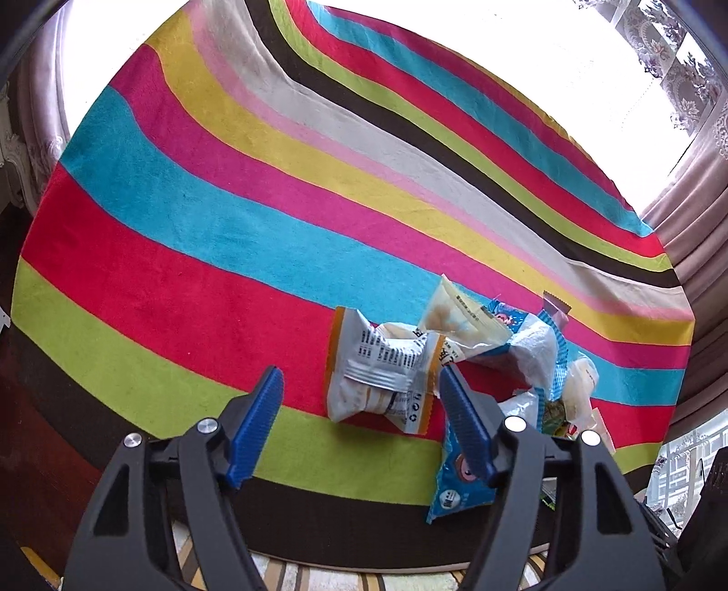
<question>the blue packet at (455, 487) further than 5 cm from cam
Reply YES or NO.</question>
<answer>YES</answer>
